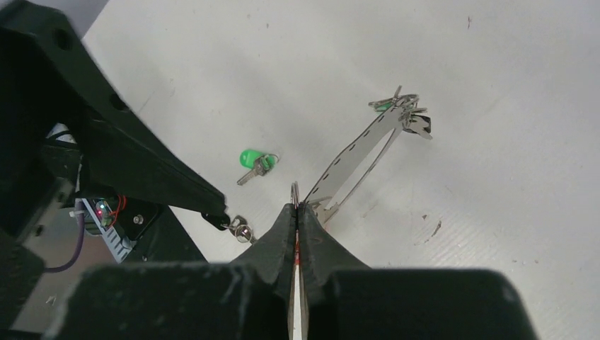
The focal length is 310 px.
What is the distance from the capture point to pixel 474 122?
0.30m

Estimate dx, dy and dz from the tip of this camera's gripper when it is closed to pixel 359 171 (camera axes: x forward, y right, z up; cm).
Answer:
(18.6, 6.5, 1.9)

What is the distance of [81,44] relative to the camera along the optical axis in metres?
0.13

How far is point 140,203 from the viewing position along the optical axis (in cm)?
43.9

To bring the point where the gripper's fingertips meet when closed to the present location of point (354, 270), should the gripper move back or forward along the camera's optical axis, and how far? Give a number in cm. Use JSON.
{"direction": "back", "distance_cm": 11.6}

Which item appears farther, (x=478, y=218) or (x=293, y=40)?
(x=293, y=40)

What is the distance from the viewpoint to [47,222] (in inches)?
6.16

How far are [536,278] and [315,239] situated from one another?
0.28 meters

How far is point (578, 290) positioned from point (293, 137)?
0.998 ft

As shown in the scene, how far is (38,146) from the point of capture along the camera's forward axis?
0.434 ft

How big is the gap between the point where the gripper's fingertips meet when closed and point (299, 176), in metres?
0.21

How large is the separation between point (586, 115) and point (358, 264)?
1.037 feet

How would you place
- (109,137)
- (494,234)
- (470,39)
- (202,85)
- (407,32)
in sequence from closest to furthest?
(109,137) → (494,234) → (470,39) → (407,32) → (202,85)

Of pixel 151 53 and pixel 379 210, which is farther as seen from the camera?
pixel 151 53

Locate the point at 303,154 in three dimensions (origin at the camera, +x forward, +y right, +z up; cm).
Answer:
(36.1, 0.4, 2.1)

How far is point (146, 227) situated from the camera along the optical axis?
1.420ft

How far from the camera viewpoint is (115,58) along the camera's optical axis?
49.2cm

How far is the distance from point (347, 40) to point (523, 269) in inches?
11.59

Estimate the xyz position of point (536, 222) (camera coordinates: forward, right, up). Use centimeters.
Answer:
(27.4, 21.4, -4.5)

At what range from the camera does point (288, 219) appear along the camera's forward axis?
118mm

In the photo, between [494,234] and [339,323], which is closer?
[339,323]

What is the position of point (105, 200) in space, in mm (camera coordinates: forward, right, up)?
(469, -303, -42)

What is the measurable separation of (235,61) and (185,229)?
0.24 m

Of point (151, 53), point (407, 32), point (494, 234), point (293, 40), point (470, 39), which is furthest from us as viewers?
point (151, 53)

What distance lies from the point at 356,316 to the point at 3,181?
6.03 inches

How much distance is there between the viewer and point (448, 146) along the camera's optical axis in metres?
0.31

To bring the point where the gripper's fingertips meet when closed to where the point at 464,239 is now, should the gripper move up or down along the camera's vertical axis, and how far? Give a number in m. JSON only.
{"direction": "down", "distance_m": 0.047}
